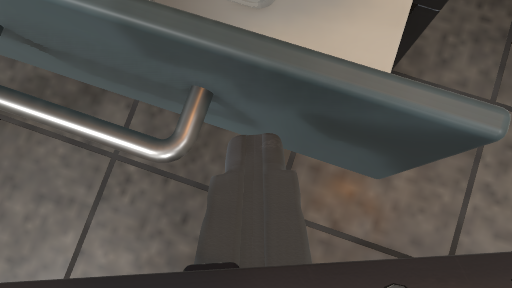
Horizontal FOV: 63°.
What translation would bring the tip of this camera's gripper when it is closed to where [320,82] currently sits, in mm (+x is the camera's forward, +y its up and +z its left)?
(-22, 26, -22)

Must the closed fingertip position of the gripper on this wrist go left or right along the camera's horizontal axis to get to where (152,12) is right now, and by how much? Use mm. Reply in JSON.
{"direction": "left", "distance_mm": 37}

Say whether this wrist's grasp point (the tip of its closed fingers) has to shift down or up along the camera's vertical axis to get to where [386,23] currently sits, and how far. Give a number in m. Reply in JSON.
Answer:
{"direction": "up", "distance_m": 0.093}

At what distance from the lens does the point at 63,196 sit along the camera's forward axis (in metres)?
0.765

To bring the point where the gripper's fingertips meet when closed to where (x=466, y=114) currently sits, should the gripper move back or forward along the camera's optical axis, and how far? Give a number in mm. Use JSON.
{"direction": "back", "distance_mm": 28}

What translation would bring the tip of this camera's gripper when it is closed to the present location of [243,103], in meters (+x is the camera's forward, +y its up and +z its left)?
(0.044, 0.025, 0.006)

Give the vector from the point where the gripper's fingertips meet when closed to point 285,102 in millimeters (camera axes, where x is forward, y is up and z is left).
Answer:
(15, 23, -12)

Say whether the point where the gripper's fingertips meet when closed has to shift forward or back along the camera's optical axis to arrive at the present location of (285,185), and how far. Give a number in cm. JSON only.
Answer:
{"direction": "back", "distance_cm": 4.0}

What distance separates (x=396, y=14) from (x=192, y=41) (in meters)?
0.211

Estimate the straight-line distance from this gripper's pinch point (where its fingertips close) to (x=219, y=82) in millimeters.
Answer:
41

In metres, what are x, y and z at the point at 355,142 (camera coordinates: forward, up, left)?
(0.208, 0.001, -0.049)

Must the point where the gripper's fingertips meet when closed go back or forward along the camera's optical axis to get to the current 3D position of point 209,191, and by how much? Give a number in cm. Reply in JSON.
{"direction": "back", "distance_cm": 3.9}

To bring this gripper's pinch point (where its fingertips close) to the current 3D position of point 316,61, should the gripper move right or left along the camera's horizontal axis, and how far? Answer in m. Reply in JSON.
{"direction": "right", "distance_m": 0.020}

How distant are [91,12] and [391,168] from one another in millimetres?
176

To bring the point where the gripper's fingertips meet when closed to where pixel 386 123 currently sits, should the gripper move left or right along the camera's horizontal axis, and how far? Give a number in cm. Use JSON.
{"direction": "right", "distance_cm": 4.9}

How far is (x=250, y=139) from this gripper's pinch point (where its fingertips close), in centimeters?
1.1

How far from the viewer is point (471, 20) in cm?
77.9

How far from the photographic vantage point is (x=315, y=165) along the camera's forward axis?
2.463ft

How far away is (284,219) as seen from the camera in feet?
0.356

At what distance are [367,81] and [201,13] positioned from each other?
0.674 feet
